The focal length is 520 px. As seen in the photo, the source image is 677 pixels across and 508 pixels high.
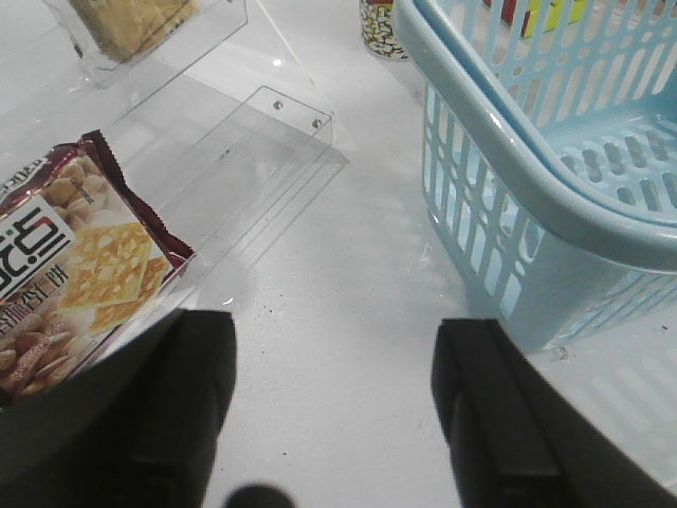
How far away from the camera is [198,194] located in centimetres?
45.1

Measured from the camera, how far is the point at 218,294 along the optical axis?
392 mm

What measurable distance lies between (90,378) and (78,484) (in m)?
0.019

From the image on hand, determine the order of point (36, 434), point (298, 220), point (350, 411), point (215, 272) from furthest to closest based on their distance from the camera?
point (298, 220) → point (215, 272) → point (350, 411) → point (36, 434)

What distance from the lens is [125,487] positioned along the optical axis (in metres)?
0.073

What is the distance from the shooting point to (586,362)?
35.3cm

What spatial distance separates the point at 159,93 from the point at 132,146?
7.5cm

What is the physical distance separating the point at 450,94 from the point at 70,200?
0.220 metres

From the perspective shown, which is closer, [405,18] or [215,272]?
[405,18]

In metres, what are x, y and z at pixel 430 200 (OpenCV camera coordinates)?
(0.071, -0.023, 0.406)

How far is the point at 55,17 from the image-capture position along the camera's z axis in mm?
352

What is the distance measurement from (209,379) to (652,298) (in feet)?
1.034

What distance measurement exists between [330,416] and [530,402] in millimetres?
273

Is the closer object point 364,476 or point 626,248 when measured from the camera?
point 626,248

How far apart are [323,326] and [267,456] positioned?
93 mm

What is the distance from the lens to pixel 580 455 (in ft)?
0.236

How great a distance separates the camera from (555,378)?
0.348m

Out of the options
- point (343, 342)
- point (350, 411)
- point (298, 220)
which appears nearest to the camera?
point (350, 411)

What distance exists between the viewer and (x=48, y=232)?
296mm

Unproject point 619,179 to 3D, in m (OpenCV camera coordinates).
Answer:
(0.233, -0.043, 0.435)

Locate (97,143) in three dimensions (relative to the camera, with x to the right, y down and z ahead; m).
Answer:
(-0.146, -0.052, 0.315)

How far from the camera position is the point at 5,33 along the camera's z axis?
598 millimetres
